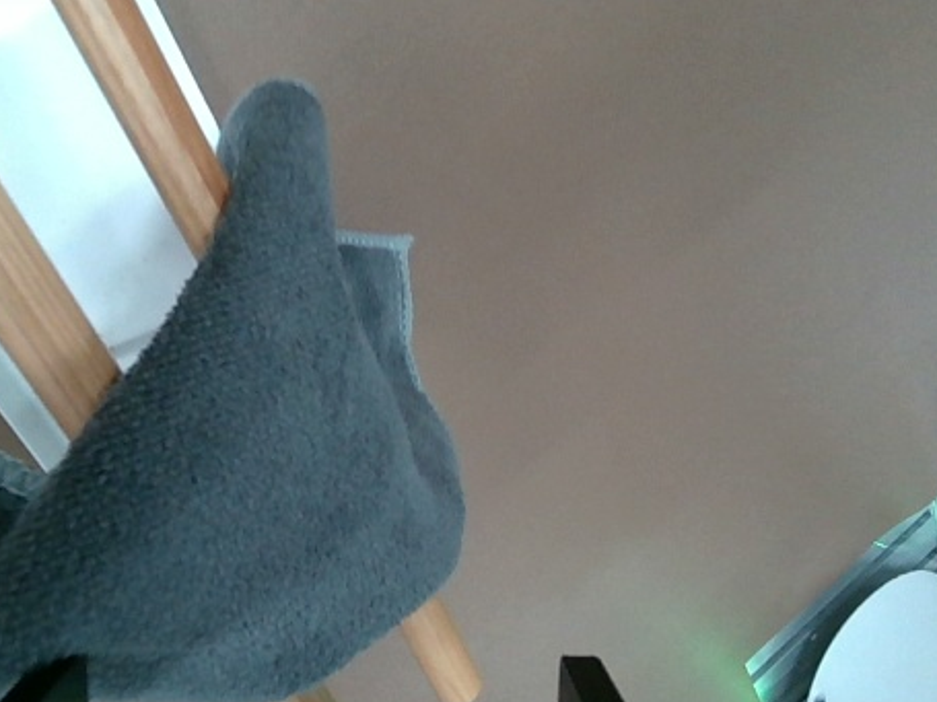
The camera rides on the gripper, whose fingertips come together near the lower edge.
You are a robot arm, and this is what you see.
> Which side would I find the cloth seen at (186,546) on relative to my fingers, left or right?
left
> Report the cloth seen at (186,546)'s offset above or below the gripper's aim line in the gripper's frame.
0.031 m up
